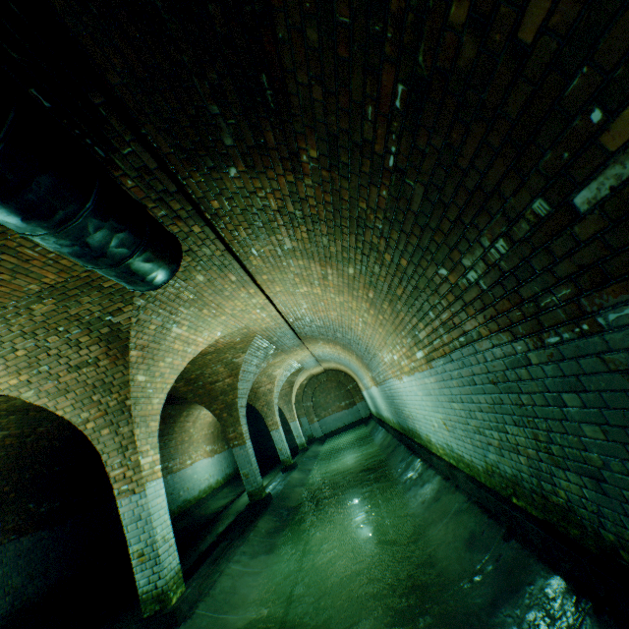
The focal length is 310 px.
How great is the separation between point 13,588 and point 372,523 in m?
8.05

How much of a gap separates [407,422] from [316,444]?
46.2 ft

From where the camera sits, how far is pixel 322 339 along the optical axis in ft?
37.8

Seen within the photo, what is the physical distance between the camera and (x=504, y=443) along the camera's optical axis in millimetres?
2938

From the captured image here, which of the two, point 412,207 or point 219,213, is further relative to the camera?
point 219,213

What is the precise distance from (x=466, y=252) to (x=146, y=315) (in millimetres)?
4375

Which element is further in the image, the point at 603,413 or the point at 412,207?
the point at 412,207

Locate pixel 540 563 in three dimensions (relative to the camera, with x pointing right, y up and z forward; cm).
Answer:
(194, -215, 271)

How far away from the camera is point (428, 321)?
3430 millimetres

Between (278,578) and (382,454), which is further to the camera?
(382,454)

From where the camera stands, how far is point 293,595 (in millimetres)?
4797

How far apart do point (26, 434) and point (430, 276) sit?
9778mm

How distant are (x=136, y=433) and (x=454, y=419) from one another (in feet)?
15.6

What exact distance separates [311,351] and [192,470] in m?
8.44

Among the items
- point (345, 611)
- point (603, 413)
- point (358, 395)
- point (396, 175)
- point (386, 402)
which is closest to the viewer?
point (603, 413)

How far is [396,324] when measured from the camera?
15.3ft

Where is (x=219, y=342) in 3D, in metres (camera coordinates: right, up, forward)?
(-2.43, -0.72, 8.07)

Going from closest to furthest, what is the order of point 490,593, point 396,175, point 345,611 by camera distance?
point 396,175 < point 490,593 < point 345,611

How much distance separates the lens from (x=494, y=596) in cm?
288

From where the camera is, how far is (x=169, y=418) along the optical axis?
13594mm

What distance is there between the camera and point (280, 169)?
113 inches

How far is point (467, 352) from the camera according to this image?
2.86 metres

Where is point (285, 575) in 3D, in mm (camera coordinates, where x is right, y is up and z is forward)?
(-483, -4346, 5238)
